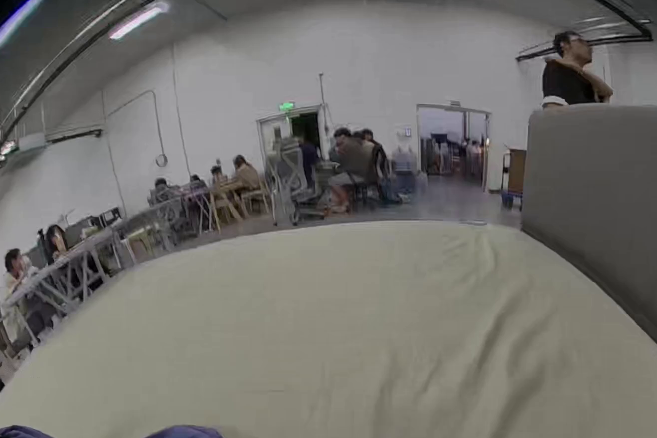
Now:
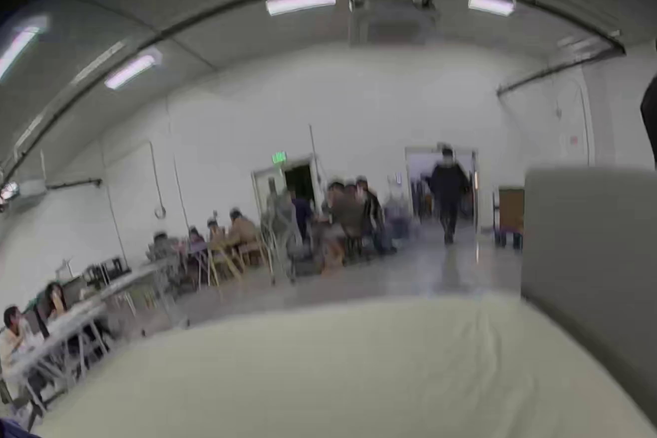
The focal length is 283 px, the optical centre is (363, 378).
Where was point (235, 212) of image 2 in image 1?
[239, 159]
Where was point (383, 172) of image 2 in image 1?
[392, 126]
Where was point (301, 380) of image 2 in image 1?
[308, 267]
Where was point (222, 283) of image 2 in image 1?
[223, 227]
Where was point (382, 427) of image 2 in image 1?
[385, 294]
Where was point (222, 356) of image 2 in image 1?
[229, 259]
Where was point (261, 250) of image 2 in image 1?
[264, 198]
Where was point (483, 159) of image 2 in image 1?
[496, 122]
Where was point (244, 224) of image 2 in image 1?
[248, 172]
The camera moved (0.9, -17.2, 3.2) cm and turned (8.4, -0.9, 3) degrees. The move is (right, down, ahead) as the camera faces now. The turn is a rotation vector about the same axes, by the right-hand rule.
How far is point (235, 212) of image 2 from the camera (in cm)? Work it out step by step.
Match in image 1: (239, 159)
Lens distortion: too large to triangulate
Depth by eye ~ 452.9 cm
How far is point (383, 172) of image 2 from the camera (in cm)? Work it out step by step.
Match in image 1: (392, 126)
Lens distortion: too large to triangulate
Depth by eye ~ 528.1 cm
